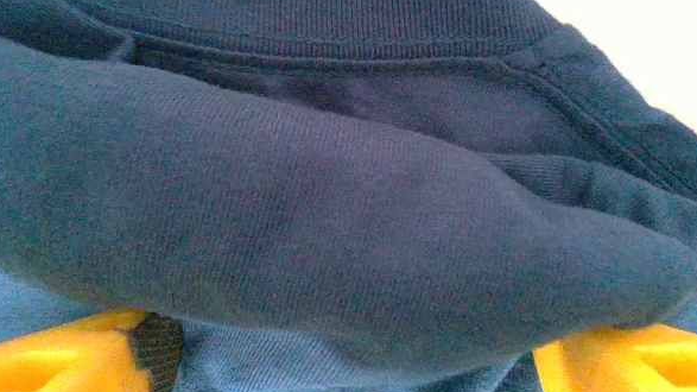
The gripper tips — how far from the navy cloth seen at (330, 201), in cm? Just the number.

3.6

